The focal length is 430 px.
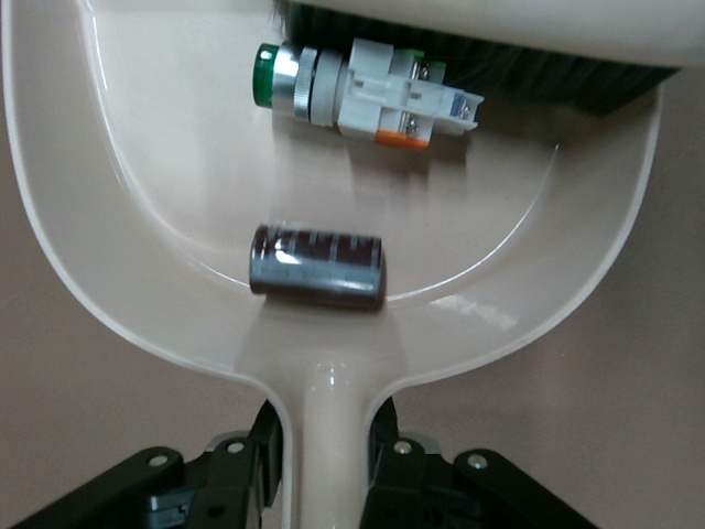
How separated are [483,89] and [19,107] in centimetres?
17.3

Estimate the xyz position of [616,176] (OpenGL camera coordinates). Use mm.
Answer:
(95, 34, -155)

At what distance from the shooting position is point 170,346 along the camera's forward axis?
143 millimetres

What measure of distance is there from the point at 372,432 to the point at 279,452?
0.032 metres

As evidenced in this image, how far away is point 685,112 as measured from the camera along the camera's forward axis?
0.183 m

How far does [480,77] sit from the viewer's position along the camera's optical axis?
0.528 ft

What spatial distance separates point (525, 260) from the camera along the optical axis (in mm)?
174

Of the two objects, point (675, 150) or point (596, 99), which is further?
point (675, 150)

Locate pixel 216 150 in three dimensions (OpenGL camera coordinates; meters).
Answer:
(-0.063, 0.053, -0.191)

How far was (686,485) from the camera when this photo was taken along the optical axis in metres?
0.209

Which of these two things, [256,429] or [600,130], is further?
[600,130]

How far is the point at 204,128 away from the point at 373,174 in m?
0.079

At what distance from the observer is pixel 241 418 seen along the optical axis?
208mm

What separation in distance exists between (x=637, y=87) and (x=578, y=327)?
4.17 inches

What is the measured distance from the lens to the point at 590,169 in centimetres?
16.7

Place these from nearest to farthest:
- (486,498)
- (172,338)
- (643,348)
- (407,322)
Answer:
(486,498) < (172,338) < (407,322) < (643,348)

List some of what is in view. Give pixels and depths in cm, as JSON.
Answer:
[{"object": "brush bristles", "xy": [506, 64], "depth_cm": 15.0}, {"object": "dark brown block", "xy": [318, 267], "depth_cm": 17.7}]

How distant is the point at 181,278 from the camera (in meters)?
0.183
